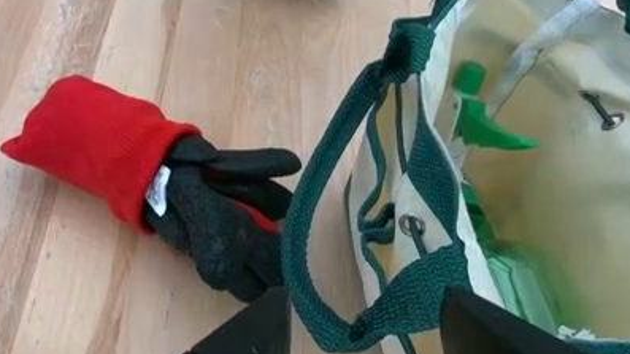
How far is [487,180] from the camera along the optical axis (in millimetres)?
295

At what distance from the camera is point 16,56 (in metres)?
0.348

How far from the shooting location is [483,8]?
10.20 inches

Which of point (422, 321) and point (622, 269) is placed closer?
point (422, 321)

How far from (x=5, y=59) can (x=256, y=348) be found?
1.145 ft

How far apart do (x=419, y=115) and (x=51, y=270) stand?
0.678ft

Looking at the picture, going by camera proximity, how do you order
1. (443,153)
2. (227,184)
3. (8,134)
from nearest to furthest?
(443,153)
(227,184)
(8,134)

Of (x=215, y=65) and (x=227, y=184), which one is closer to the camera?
(x=227, y=184)

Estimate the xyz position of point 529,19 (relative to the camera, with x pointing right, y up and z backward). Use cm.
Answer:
(10.4, 7.6, -25.7)

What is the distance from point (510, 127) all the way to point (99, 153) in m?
0.216

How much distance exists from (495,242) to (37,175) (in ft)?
0.861

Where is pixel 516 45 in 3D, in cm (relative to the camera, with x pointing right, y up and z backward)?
(10.2, 6.6, -26.6)

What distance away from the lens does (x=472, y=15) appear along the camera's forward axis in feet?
0.861

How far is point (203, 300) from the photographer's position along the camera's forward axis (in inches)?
10.73

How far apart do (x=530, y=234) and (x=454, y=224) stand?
0.468 ft

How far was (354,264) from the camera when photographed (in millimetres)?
304

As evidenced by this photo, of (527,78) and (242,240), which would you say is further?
(527,78)

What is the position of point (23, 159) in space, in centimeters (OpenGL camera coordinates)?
(-15.5, 0.9, -27.3)

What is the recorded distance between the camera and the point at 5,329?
0.245m

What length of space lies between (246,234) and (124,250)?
8.5 centimetres

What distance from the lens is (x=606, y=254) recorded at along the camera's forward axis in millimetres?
239

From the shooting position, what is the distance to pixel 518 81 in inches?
10.83

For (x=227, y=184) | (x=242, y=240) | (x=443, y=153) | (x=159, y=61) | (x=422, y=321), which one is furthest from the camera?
(x=159, y=61)
